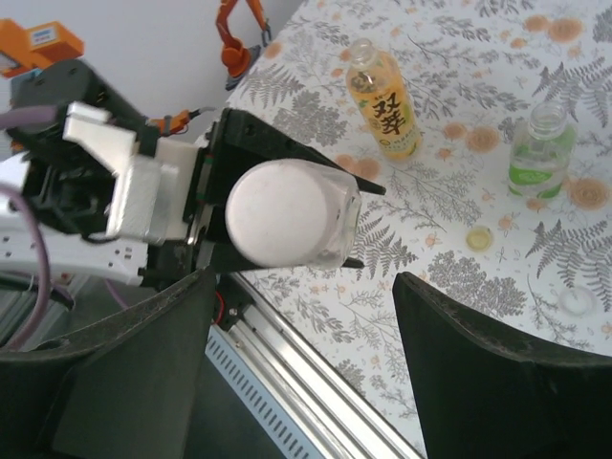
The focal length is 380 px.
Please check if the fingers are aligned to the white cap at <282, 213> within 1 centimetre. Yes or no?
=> No.
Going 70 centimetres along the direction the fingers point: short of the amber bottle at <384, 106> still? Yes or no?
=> No.
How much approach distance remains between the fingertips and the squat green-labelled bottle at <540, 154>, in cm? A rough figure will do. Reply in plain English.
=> Moving straight along its axis, the tool tip reaches the level of the squat green-labelled bottle at <540, 154> after 22 centimetres.
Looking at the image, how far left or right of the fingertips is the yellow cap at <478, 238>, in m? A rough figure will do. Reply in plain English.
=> The lateral offset of the yellow cap at <478, 238> from the gripper fingertips is 0.22 metres right.
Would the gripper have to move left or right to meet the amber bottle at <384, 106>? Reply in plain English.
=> The amber bottle at <384, 106> is positioned to the gripper's right.
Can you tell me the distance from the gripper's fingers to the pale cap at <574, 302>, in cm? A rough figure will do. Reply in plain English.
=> From the fingertips, the distance to the pale cap at <574, 302> comes to 42 centimetres.
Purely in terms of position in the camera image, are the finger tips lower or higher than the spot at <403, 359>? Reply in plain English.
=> The finger tips are higher in the camera image.
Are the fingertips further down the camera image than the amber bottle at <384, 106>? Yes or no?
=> Yes.
